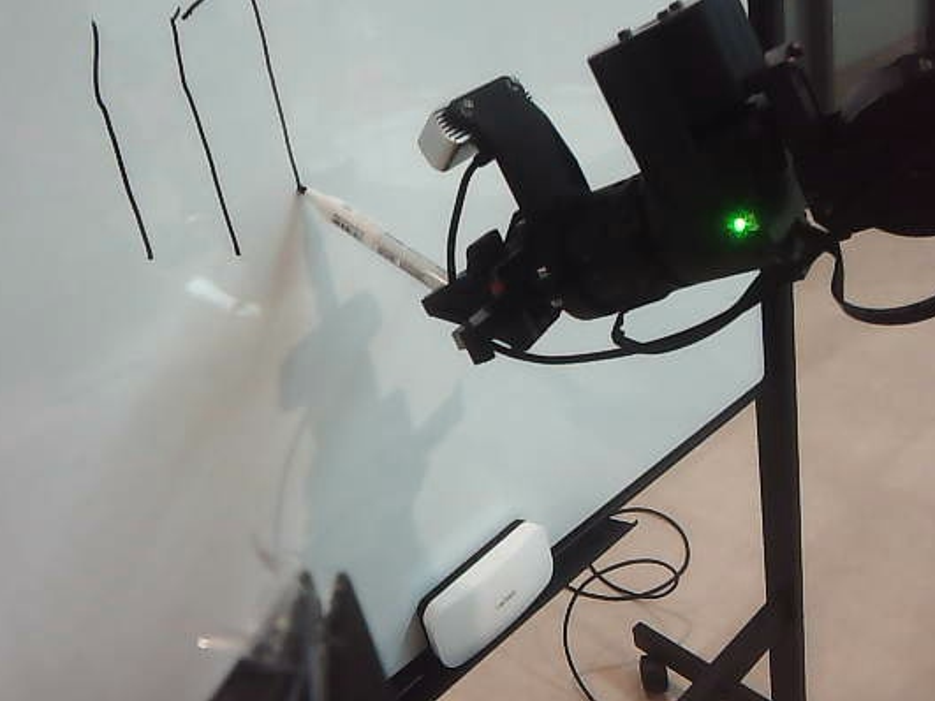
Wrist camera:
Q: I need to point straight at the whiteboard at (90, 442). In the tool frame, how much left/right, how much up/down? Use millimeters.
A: Go 166 mm to the left and 218 mm down.
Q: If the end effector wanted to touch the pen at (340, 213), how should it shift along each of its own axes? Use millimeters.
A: Using the gripper's own axes, the move from the fingertips to the pen at (340, 213) is 31 mm to the left, 130 mm down and 403 mm forward.
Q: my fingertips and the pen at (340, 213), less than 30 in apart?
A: Yes
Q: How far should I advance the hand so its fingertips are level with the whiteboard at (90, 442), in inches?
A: Roughly 11.2 in.
